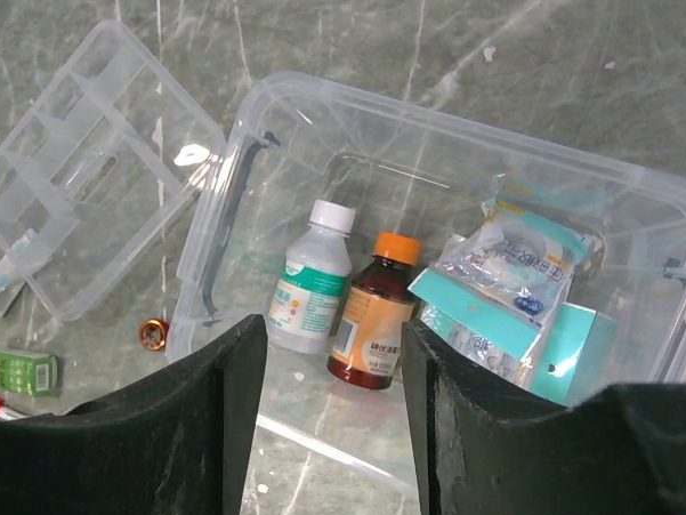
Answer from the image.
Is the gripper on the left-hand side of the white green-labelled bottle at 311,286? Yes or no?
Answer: no
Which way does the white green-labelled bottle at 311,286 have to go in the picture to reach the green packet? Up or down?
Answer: down
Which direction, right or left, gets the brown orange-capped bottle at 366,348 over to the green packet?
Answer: left
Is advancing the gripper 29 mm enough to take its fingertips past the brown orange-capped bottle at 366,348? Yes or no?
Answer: no
